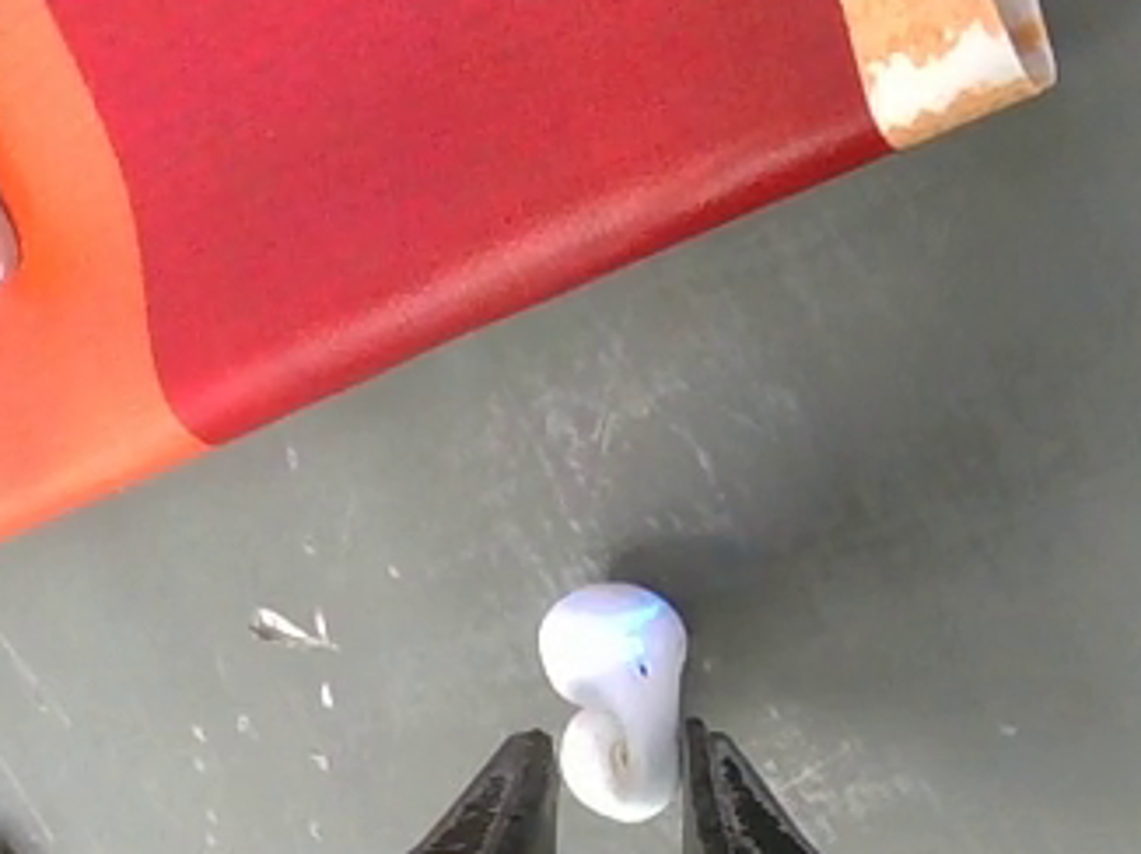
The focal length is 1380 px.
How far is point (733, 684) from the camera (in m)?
0.159
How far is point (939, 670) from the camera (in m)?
0.147
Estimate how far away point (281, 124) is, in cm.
14.7
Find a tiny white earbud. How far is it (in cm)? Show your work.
Position in the image: (610, 642)
Edges: (614, 586), (614, 817)
Apparent size = 817 - 586 = 231 px
Actual size ~ 2.5 cm
Depth = focal length * actual size / apparent size = 1380 * 2.5 / 231 = 14.9 cm
